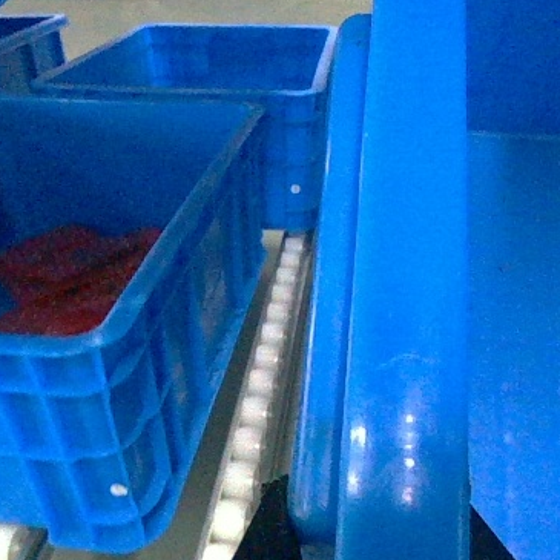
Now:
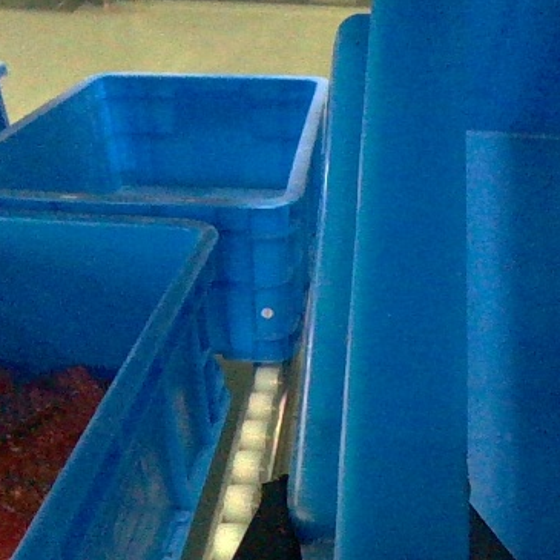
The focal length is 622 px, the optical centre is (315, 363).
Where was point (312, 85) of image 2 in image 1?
[325, 32]
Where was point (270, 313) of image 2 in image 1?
[298, 189]
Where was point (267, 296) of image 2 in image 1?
[296, 174]
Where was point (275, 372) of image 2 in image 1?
[300, 240]
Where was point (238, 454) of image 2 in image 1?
[279, 289]
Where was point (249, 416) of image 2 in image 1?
[285, 268]
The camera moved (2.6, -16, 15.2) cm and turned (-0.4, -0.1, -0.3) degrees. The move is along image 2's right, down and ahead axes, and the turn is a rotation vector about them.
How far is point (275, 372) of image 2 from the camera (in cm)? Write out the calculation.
Same point in image 1: (300, 240)
Lens distortion: small
Corrected for the turn = (300, 240) rotated by (0.4, 0.1, 0.3) degrees = (302, 235)
Disparity in y = 235 - 372 = -137 px
Pixels from centre = 235 - 363 = -128 px
Depth = (focal length * move down - pixels from centre * move ahead) / disparity = (622 * (-16) - (-128) * 15.2) / (-137) = (-9952 - (-1945.6)) / (-137) = -8006.4 / (-137) = 58.4 cm
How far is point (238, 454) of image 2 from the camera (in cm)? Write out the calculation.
Same point in image 1: (279, 289)
Lens distortion: small
Corrected for the turn = (279, 289) rotated by (0.4, 0.1, 0.3) degrees = (280, 284)
Disparity in y = 284 - 454 = -170 px
Pixels from centre = 284 - 363 = -79 px
Depth = (focal length * move down - pixels from centre * move ahead) / disparity = (622 * (-16) - (-79) * 15.2) / (-170) = (-9952 - (-1200.8)) / (-170) = -8751.2 / (-170) = 51.5 cm
